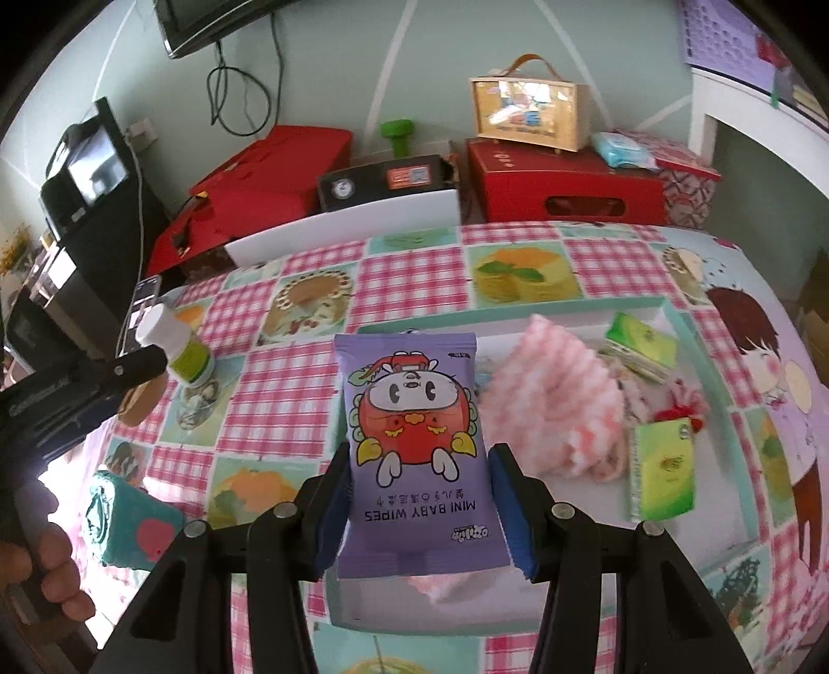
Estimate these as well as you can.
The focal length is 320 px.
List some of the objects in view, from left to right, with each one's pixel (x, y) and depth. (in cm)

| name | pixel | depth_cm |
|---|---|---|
| white bottle | [190, 362] | 28.7 |
| red box | [272, 182] | 40.5 |
| black box | [338, 190] | 39.7 |
| green plastic object | [398, 131] | 51.2 |
| red box | [511, 181] | 40.4 |
| pink striped cloth | [558, 408] | 19.7 |
| green tissue pack | [649, 352] | 19.8 |
| green tissue pack | [661, 470] | 14.6 |

